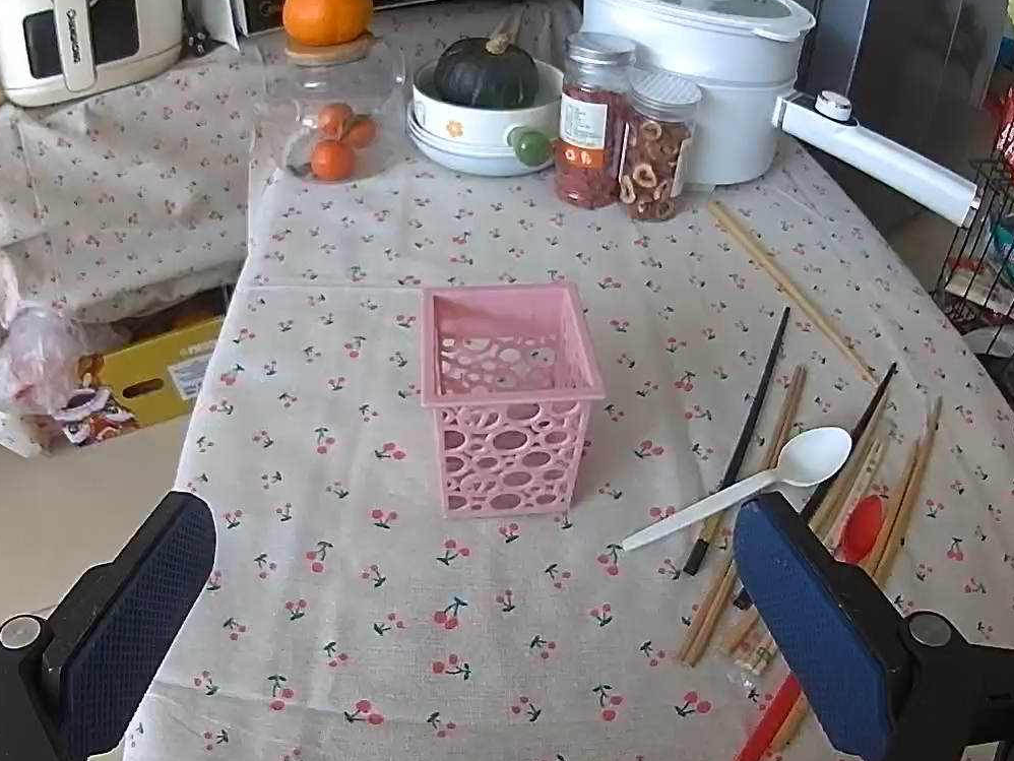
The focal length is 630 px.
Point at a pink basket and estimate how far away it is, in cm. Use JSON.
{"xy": [510, 373], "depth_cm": 34.7}
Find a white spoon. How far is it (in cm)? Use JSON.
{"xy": [810, 456], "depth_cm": 33.8}
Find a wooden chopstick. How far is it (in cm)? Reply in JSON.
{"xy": [725, 217], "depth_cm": 53.9}
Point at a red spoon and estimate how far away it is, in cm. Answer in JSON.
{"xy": [861, 529], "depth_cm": 29.7}
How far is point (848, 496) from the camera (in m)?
0.320
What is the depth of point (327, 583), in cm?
29.3
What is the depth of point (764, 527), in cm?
8.7
